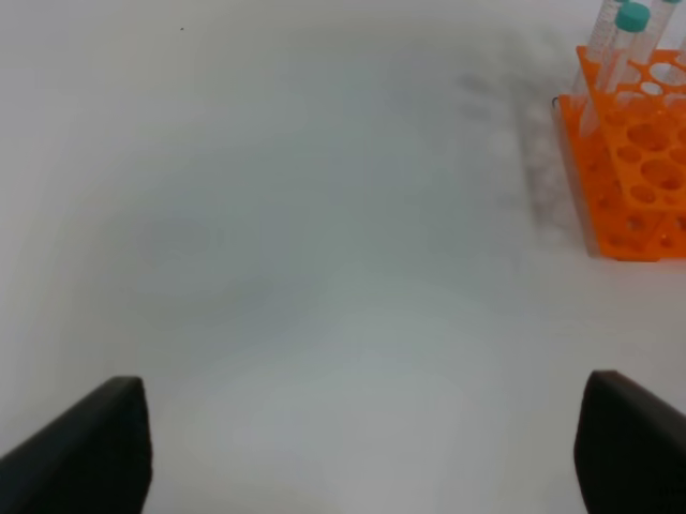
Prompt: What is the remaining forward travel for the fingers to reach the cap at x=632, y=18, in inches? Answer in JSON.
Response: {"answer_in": 15.6}

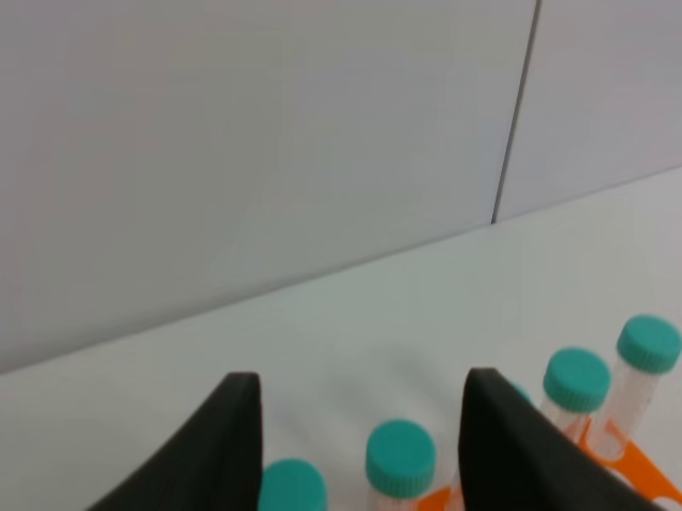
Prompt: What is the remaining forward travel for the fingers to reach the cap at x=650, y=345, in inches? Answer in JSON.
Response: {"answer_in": 4.4}

